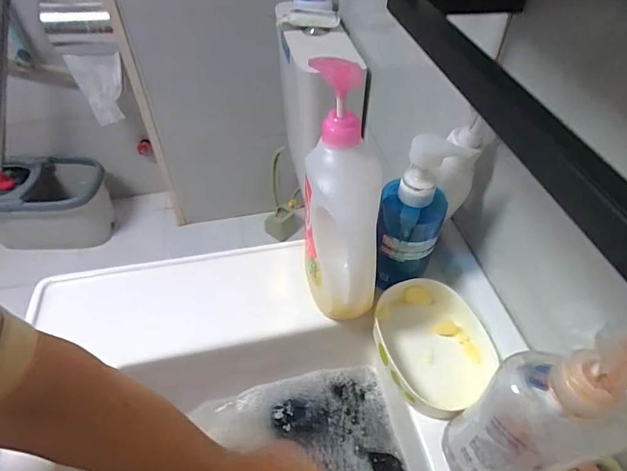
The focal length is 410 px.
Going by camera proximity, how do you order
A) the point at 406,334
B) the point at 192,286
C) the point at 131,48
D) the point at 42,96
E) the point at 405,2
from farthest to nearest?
the point at 42,96 → the point at 131,48 → the point at 192,286 → the point at 406,334 → the point at 405,2

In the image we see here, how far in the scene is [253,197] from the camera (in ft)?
6.42

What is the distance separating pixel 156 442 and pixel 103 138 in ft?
5.06

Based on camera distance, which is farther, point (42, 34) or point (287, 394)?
point (42, 34)

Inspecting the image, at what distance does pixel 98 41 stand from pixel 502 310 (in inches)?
55.72

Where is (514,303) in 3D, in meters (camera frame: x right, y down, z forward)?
(0.224, 0.075, 0.444)

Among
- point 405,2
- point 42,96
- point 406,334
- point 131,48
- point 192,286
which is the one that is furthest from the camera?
point 42,96

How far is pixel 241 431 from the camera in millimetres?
450

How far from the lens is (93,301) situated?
0.50m

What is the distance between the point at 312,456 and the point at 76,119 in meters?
1.55

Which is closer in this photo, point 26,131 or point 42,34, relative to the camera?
point 42,34

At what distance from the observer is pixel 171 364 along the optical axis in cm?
42.9

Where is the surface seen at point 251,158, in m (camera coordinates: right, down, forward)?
(-0.259, -0.324, 1.740)

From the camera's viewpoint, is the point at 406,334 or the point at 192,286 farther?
the point at 192,286

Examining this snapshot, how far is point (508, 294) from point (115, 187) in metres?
1.78

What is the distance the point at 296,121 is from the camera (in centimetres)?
145.8

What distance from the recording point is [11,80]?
1.46 m

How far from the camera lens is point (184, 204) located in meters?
2.02

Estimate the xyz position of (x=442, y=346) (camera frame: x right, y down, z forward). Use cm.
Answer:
(13.8, 11.8, 43.1)

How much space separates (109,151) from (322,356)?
151.5cm

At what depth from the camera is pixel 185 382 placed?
441mm

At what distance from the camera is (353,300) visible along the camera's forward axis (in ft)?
1.36

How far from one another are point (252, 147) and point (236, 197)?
38.4 centimetres
